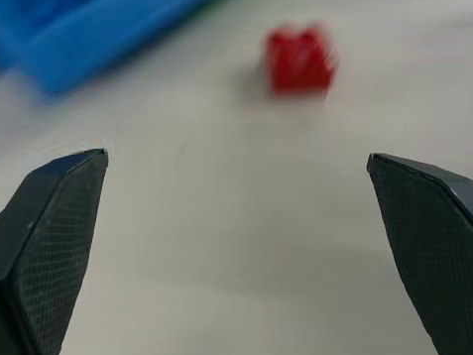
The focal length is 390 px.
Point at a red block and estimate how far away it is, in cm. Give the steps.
Pixel: (300, 59)
Edge pixels: (267, 62), (333, 57)
Size in the image = √((333 - 267)² + (62 - 57)²) = 66 px
Actual size ≈ 3.5 cm
Depth = focal length × actual size / size in the image = 390 × 3.5 / 66 = 20.7 cm
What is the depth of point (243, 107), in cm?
20.0
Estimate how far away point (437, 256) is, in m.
0.072
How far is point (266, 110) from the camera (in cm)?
19.9
